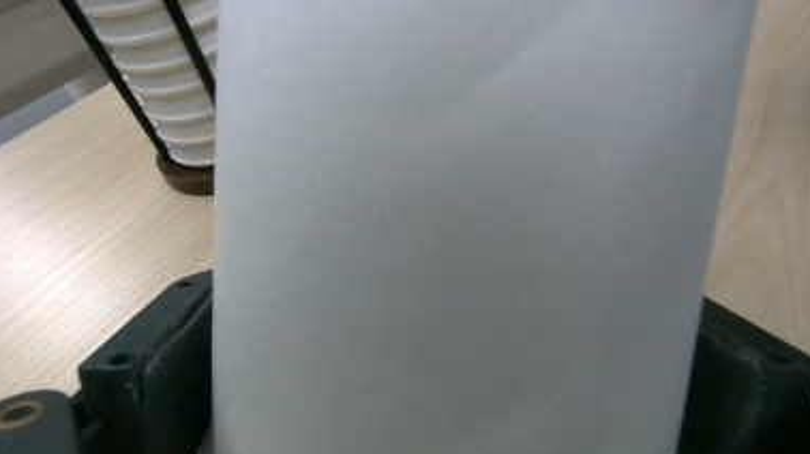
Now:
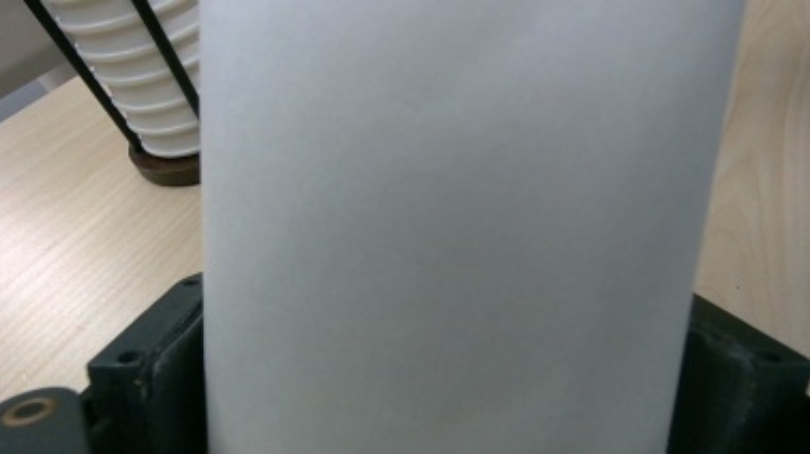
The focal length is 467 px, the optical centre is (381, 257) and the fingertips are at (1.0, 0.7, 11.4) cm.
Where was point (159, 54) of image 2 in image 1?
[193, 67]
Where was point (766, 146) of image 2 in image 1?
[791, 175]
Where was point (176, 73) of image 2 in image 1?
[208, 85]
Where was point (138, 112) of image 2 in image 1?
[168, 122]
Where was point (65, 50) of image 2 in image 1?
[102, 60]
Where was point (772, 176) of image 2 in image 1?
[798, 205]
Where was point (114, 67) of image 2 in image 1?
[149, 78]
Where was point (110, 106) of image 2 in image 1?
[141, 114]
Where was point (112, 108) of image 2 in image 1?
[143, 116]
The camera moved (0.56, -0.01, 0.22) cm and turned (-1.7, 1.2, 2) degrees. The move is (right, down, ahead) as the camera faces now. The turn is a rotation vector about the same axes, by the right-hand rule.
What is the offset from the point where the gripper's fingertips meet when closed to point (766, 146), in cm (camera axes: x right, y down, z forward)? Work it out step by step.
Same point in image 1: (791, 175)
Lens distortion: small
With the camera's turn undone = (791, 175) rotated by (1.7, -1.2, -2) degrees = (773, 148)
Shift in x = 773 - 766 = 7 px, too small to triangulate
Estimated depth ≈ 20.6 cm
Right of the camera ≈ 17.2 cm
Down from the camera ≈ -5.0 cm
From the fingertips = (right, down, depth) - fingertips = (17.2, -5.0, 20.6) - (1.0, 0.7, 11.4) = (16.2, -5.7, 9.2) cm
Is that point where the fingertips would close? no
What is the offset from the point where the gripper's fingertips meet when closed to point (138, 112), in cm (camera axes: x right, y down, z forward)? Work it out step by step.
Same point in image 1: (168, 122)
Lens distortion: small, but the parallax is too slight for a reliable depth
Estimated depth ≈ 25.2 cm
Right of the camera ≈ -13.3 cm
Down from the camera ≈ -7.9 cm
From the fingertips = (right, down, depth) - fingertips = (-13.3, -7.9, 25.2) - (1.0, 0.7, 11.4) = (-14.3, -8.6, 13.8) cm
Is that point where the fingertips would close? no
